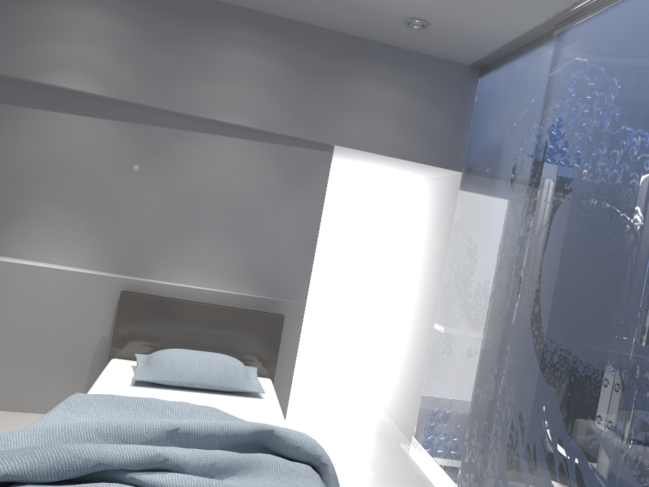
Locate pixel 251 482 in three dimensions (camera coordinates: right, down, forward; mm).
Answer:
(-264, 862, 2195)

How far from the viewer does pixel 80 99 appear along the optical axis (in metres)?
3.88

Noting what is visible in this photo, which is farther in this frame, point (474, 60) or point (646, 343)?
point (474, 60)

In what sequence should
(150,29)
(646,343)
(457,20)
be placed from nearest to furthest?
1. (646,343)
2. (457,20)
3. (150,29)

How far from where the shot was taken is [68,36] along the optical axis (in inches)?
148

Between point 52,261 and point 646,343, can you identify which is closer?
point 646,343

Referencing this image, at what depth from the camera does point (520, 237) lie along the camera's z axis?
10.8 ft

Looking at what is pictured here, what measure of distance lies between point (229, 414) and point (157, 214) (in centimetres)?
161

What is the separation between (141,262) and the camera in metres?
3.99

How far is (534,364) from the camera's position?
9.67ft

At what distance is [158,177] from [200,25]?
1014 mm

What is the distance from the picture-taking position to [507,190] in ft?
11.8

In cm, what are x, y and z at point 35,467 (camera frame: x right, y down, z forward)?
(-87, 67, 184)

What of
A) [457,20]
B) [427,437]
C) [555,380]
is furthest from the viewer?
[427,437]

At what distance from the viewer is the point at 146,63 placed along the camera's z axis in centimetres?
387

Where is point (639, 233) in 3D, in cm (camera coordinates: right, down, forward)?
(124, -4, 239)

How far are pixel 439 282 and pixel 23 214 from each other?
2.83 m

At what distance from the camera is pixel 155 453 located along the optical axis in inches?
79.9

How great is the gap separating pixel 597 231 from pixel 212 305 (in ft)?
7.69

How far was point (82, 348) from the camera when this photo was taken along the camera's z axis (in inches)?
150

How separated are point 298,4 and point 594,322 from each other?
8.26 ft

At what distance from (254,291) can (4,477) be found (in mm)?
2402
